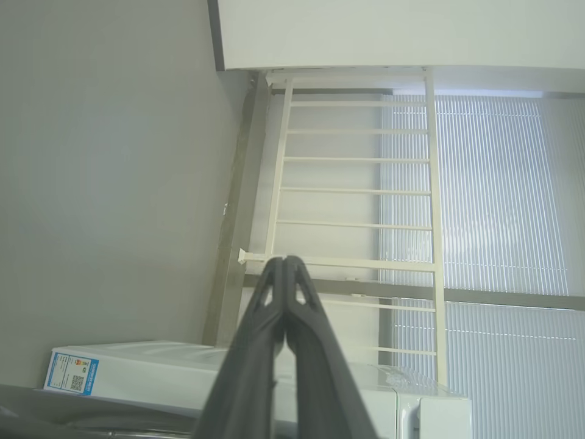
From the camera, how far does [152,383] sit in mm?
519

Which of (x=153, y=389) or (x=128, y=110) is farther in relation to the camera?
(x=128, y=110)

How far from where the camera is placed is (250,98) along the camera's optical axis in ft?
5.046

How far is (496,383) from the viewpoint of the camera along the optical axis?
3.738 feet

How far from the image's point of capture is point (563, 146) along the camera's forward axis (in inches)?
53.41

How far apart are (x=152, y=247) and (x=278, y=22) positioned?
36.82 inches

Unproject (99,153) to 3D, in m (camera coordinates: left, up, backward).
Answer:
(0.428, 0.146, -0.649)

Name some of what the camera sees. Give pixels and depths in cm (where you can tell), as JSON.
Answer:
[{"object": "washing machine", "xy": [175, 365], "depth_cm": 53.4}, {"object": "cream railing", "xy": [352, 183]}]

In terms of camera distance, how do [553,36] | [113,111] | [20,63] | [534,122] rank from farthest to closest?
[534,122] > [553,36] > [113,111] > [20,63]

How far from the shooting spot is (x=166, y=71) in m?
0.878

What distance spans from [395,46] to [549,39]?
51.2cm

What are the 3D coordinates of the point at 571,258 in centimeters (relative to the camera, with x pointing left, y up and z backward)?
(-116.3, -16.2, -121.6)

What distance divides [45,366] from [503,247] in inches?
61.54

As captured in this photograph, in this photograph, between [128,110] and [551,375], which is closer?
[128,110]

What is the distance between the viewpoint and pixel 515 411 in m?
1.100

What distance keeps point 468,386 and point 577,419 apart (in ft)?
1.279

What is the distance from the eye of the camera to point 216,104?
123.8 cm

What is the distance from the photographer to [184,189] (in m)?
1.011
